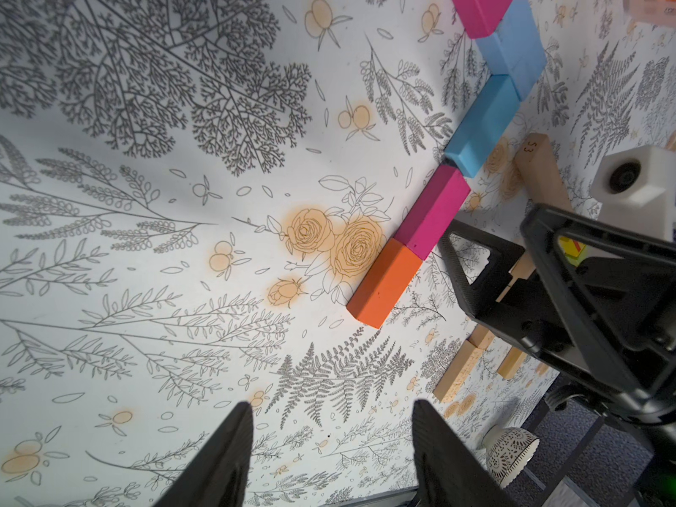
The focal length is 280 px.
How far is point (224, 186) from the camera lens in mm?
135

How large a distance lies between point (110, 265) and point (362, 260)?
0.144m

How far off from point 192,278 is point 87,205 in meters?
0.052

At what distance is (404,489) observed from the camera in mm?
438

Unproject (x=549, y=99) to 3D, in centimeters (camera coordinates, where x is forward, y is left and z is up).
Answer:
(24.5, -17.7, 12.1)

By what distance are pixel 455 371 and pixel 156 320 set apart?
32.0 cm

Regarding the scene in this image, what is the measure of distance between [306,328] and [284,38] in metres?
0.158

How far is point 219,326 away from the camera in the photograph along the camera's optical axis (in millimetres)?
163

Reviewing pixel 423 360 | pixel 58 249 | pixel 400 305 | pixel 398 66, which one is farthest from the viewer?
pixel 423 360

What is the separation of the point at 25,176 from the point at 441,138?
0.214 meters

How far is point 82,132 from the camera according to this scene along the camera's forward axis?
0.332ft

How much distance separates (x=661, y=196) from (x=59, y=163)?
298 millimetres

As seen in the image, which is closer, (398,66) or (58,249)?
(58,249)

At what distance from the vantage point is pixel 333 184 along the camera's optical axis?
16.6 cm

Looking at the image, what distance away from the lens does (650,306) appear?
135mm

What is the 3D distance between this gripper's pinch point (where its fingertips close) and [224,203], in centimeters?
9.9

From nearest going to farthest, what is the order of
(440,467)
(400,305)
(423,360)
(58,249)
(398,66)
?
(440,467) → (58,249) → (398,66) → (400,305) → (423,360)

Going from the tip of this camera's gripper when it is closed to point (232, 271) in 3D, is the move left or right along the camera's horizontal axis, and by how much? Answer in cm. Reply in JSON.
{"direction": "left", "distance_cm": 5.5}

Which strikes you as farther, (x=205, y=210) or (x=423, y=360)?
(x=423, y=360)

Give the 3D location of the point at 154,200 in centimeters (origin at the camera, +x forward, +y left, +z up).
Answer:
(12.1, 8.1, 2.2)

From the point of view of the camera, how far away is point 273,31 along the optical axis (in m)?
0.121

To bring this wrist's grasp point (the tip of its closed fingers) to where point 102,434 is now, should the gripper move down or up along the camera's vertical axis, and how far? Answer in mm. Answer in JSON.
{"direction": "down", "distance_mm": 42}

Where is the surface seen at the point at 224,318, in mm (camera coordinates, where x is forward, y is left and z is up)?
(162, 66, -35)

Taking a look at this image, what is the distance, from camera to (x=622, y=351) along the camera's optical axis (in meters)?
0.132

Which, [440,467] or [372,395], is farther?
[372,395]

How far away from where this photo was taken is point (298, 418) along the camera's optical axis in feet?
0.770

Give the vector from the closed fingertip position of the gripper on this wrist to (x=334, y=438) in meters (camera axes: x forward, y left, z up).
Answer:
(0.182, 0.001, -0.118)
